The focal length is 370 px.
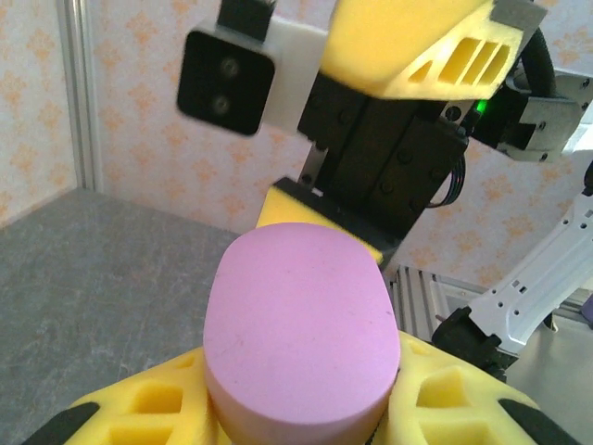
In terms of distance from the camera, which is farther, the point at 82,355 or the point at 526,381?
the point at 526,381

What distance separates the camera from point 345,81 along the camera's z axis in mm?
76

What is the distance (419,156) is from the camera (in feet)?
0.490

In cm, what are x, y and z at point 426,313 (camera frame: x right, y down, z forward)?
(24.9, 16.7, 67.3)

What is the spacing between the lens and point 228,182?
30.68 inches

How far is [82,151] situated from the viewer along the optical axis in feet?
2.550

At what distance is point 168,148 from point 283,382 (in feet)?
2.549

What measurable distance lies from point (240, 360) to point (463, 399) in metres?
0.040

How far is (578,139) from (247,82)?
0.243 meters

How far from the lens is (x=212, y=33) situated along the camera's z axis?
0.498 ft

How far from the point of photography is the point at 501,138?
8.55 inches

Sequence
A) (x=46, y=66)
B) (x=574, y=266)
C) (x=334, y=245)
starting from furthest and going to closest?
(x=46, y=66), (x=574, y=266), (x=334, y=245)

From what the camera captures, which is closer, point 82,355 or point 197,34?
point 197,34

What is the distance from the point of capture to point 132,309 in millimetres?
542

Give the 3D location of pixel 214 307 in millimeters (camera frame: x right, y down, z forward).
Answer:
(-16, 17, 73)

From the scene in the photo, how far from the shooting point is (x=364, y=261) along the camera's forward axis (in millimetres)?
86

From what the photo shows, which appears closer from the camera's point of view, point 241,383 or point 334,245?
point 241,383

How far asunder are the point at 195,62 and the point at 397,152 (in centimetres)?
9.4

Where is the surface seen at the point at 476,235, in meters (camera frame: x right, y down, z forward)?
(0.370, 0.023, 0.727)

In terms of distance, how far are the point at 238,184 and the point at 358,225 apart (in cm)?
63.5

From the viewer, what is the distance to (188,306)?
57.1 centimetres

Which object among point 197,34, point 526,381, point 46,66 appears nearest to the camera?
point 197,34

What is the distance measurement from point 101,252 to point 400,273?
1.904 feet
